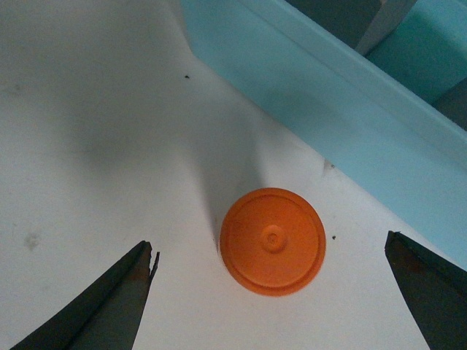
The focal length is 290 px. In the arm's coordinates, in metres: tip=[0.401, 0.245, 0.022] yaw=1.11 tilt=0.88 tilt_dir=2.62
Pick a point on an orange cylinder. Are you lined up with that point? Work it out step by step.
Orange cylinder: pixel (273, 240)
Spot straight below the gripper: (248, 249)
Offset right in the picture ≈ 0.010 m
Offset up in the picture ≈ 0.004 m
Picture right, in the arm's axes = (cos(yaw), sin(yaw)) = (cos(1.11), sin(1.11)) = (0.445, 0.896)
Picture up, in the arm's axes = (-sin(yaw), cos(yaw)) = (-0.896, 0.445)
Move = offset right × picture right + offset up × picture up = 0.010 × (0.445, 0.896) + 0.004 × (-0.896, 0.445) = (0.001, 0.011) m
Goal = tip + move = (0.401, 0.245) + (0.001, 0.011) = (0.402, 0.256) m
Length of the move = √(0.001² + 0.011²) = 0.011 m
Lined up (within 0.02 m)? 0.011 < 0.02, so yes
